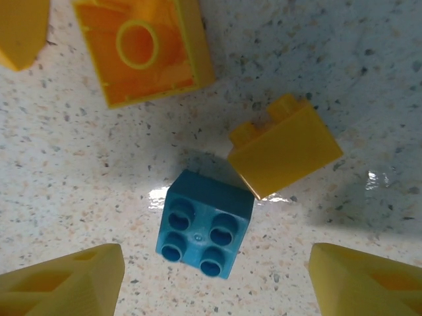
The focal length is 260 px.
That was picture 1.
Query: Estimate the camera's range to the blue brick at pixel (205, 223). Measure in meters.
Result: 0.096
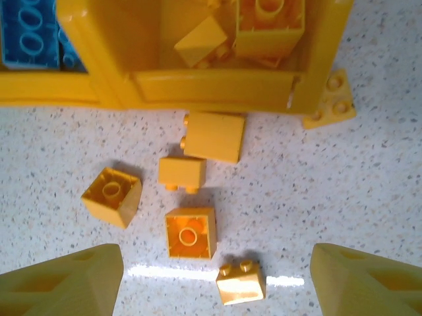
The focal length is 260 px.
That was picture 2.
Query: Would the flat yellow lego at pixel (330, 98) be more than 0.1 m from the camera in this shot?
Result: yep
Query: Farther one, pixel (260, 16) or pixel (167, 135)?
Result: pixel (167, 135)
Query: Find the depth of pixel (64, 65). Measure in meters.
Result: 0.182
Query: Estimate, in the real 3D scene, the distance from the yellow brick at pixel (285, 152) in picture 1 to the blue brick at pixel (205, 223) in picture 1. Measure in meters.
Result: 0.039
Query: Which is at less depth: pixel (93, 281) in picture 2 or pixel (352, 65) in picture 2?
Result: pixel (93, 281) in picture 2
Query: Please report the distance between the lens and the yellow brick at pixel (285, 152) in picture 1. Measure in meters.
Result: 0.082
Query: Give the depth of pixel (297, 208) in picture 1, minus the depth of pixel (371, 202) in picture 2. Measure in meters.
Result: -0.066
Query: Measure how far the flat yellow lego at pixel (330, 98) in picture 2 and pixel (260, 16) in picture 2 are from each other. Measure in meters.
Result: 0.071
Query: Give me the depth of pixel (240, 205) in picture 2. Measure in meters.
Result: 0.191
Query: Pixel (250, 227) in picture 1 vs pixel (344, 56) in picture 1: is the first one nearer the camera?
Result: nope
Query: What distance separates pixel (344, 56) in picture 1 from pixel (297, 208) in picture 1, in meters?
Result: 0.058
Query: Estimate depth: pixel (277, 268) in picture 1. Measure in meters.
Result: 0.118
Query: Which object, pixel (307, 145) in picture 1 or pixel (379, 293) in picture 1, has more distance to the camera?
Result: pixel (307, 145) in picture 1
